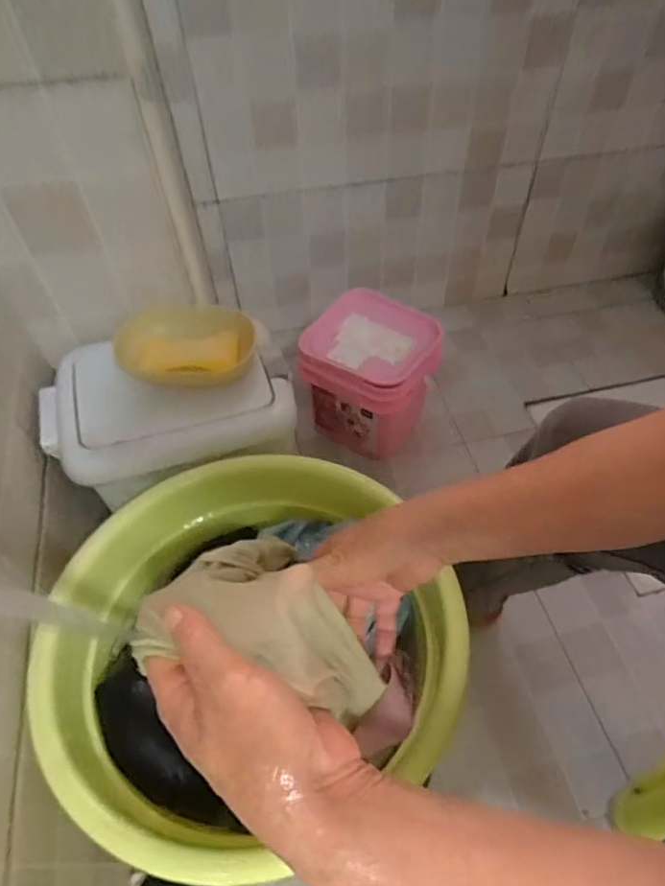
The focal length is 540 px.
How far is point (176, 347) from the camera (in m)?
0.589
